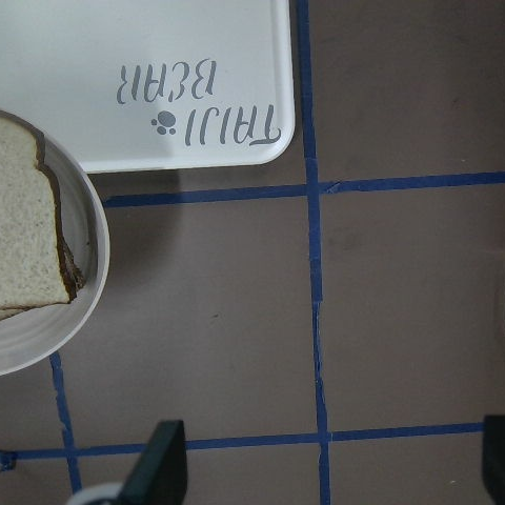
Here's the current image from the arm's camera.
Input: Which way, and how far, should the hand shift sideways to be centered on the plate at column 8, row 346 (cm)? Roughly is fine. Return JSON. Positive means right.
Output: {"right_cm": -25}
Input: Quick check: fingertips to the plate at column 8, row 346, along the approach axis, how far (cm)? Roughly is fine. Return JSON.
Output: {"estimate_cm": 25}
